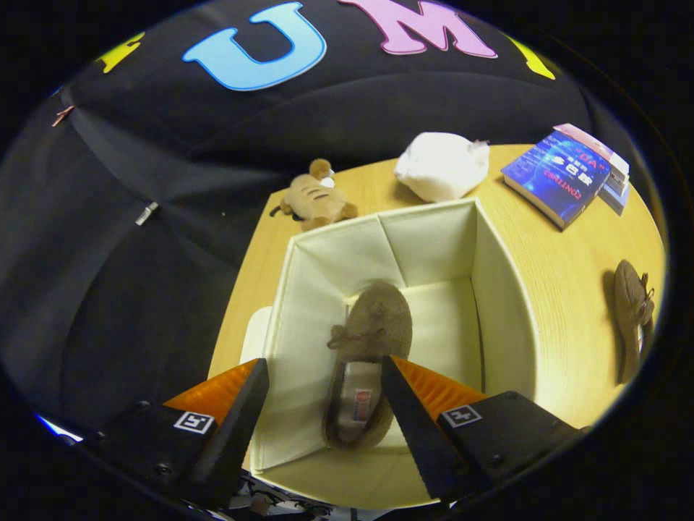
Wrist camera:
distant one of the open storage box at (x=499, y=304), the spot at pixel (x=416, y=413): open storage box at (x=499, y=304)
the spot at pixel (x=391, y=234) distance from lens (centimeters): 23.0
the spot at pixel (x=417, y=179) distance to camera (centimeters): 35.5
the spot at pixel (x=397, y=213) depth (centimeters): 20.7
